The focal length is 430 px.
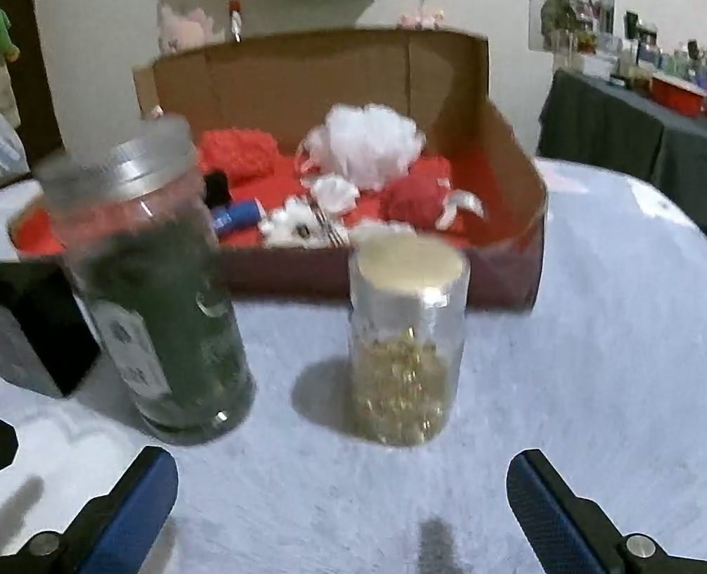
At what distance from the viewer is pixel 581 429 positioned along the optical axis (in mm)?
168

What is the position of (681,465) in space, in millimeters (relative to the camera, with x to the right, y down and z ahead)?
(151, 76, 144)

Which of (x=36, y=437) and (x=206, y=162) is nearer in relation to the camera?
(x=36, y=437)

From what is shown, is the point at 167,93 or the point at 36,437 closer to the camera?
the point at 36,437

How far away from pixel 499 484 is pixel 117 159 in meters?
0.17

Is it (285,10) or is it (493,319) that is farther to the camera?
(285,10)

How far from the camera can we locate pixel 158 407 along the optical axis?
0.16 metres

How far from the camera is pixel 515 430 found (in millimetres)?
171

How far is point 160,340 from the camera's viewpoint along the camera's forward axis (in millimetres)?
141

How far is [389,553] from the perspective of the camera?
131 millimetres

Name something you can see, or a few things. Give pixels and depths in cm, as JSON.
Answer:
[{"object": "pale rug", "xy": [660, 377], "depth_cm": 18.9}, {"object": "green jar", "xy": [167, 307], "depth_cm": 13.8}, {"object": "red-lined box", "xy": [512, 250], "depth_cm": 20.6}]

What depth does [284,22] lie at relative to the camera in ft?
3.88

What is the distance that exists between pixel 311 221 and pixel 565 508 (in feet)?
0.90

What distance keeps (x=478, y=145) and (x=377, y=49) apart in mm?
137

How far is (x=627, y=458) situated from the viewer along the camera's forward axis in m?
0.15

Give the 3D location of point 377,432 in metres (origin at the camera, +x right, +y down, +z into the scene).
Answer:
(0.010, 0.060, 0.171)

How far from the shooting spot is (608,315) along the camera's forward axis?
232 mm

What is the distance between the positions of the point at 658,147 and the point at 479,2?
0.76m
